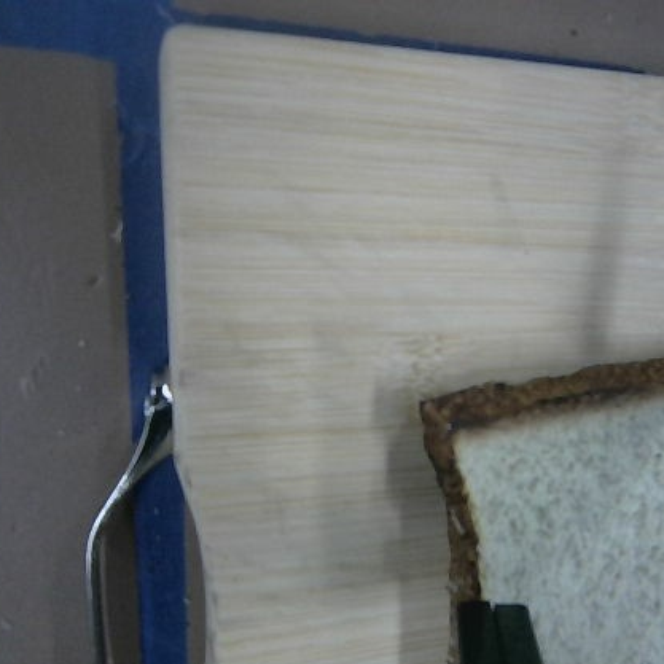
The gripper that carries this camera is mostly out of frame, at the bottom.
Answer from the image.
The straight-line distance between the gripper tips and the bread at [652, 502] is 48 millimeters.
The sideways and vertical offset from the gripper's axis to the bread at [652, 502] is 37 millimeters to the right and 29 millimeters up.
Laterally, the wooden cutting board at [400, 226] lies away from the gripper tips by 19 millimeters to the left.
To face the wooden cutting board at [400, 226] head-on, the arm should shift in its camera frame up.
